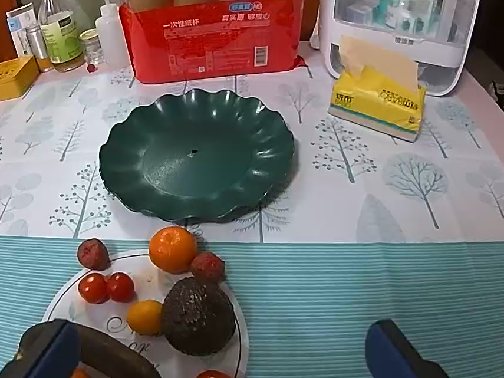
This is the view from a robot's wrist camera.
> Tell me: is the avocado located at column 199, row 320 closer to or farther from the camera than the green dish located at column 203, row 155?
closer
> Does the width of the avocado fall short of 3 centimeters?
no
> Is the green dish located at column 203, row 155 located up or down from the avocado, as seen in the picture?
up
